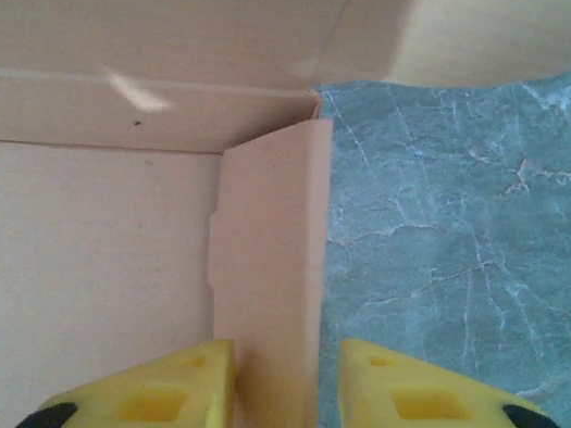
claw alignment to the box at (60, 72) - left by 40 millimeters, up by 60 millimeters
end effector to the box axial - 6 millimeters
